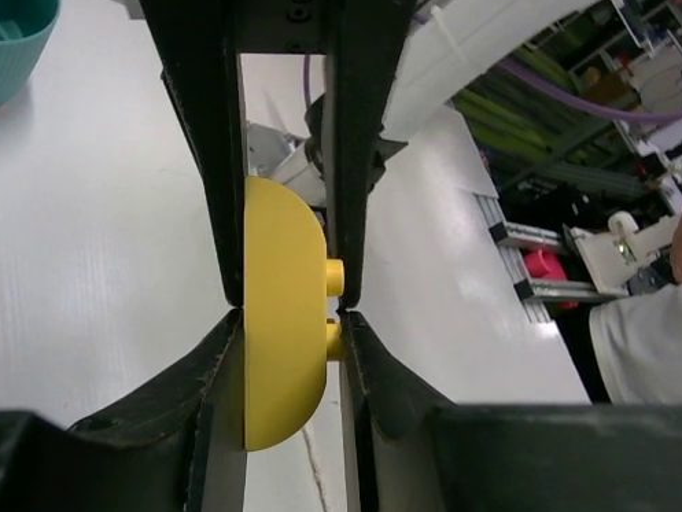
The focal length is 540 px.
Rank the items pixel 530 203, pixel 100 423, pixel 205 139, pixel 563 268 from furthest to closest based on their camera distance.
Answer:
1. pixel 530 203
2. pixel 563 268
3. pixel 205 139
4. pixel 100 423

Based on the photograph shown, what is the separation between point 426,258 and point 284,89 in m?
0.296

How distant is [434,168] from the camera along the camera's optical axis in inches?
35.56

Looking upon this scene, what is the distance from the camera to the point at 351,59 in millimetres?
115

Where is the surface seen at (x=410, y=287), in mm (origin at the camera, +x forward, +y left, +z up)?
(691, -89, -40)

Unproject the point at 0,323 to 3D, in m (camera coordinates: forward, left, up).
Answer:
(0.343, 0.224, -0.044)

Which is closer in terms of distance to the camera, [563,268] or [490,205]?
[490,205]

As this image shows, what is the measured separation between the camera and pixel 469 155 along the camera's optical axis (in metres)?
1.043

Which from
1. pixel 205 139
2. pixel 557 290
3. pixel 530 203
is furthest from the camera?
pixel 530 203

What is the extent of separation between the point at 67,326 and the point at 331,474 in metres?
0.249

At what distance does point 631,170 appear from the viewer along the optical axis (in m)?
4.044

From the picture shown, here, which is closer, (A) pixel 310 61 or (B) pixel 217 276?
(B) pixel 217 276

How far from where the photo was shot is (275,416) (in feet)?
0.410

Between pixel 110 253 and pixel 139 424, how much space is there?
385 millimetres

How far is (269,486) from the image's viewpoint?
0.423 m

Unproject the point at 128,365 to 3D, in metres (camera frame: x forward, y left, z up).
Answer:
(0.390, 0.157, -0.081)

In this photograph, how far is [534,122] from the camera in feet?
14.758

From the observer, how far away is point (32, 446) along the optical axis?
0.129 feet

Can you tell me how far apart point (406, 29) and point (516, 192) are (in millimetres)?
3581

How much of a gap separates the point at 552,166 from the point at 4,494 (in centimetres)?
404.0

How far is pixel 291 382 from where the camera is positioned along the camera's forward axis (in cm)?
12.5

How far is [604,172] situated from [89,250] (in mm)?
3907

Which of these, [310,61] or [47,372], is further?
[310,61]
